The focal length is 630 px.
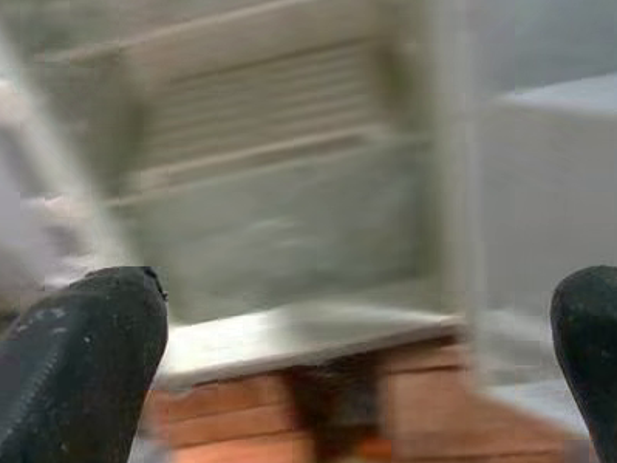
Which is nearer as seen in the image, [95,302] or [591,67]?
[95,302]

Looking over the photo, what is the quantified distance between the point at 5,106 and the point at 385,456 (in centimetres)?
66.5

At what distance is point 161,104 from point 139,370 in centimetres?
83.4

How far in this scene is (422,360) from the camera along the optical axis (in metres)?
0.817

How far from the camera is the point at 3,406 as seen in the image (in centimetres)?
6.1

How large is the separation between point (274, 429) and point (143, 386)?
852 mm

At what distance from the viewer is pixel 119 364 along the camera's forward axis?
0.083 metres

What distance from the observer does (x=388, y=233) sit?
823 mm

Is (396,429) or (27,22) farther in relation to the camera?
(396,429)

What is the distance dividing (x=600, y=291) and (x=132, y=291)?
6.8cm

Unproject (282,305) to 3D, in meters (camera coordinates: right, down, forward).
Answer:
(-0.035, 0.103, 0.864)

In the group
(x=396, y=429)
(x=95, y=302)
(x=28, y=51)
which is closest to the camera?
(x=95, y=302)

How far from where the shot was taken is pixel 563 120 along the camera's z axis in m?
0.430

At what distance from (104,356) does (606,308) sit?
0.067 metres

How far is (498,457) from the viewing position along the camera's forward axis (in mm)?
765

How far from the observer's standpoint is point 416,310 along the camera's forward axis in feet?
2.700

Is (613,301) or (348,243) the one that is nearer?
(613,301)

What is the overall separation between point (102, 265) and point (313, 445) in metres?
0.424

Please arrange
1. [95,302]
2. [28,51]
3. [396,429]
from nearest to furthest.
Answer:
[95,302] < [28,51] < [396,429]

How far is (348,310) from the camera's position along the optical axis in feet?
2.761

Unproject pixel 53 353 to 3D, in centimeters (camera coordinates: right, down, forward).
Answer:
(-2.8, 1.3, 6.8)

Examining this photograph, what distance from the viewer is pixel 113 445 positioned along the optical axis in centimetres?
8.3

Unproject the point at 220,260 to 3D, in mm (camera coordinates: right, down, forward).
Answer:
(-115, 39, 828)
